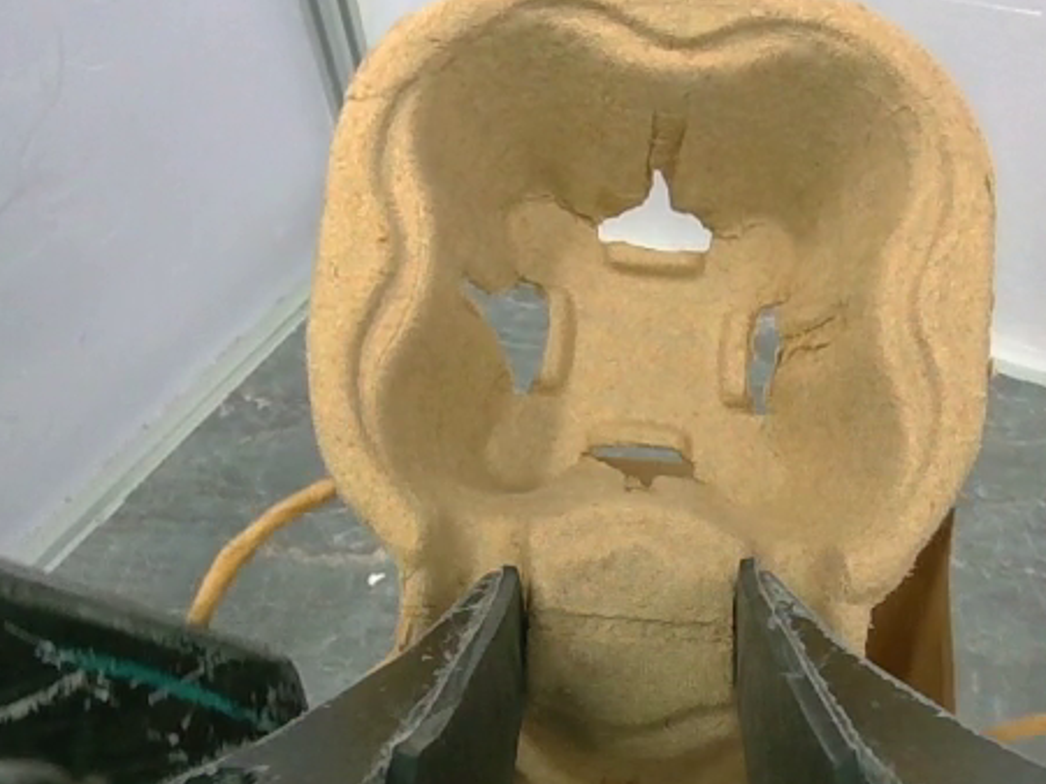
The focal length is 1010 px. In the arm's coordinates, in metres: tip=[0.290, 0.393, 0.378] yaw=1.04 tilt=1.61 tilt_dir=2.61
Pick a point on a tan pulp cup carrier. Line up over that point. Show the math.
Tan pulp cup carrier: at (606, 70)
Going straight down, the gripper lands at: (629, 591)
Gap right in the picture ≈ -0.002 m
Gap up in the picture ≈ 0.070 m
Picture right, in the arm's axes = (cos(yaw), sin(yaw)) = (cos(1.04), sin(1.04)) = (0.506, 0.862)
Picture up, in the arm's axes = (-sin(yaw), cos(yaw)) = (-0.862, 0.506)
Move = gap right × picture right + gap up × picture up = -0.002 × (0.506, 0.862) + 0.070 × (-0.862, 0.506) = (-0.061, 0.034) m
New position = tip + move = (0.290, 0.393) + (-0.061, 0.034) = (0.229, 0.427) m
Distance to move = √((-0.061)² + 0.034²) = 0.070 m
Lined up before the move (within 0.02 m)? 0.070 ≥ 0.02, so no
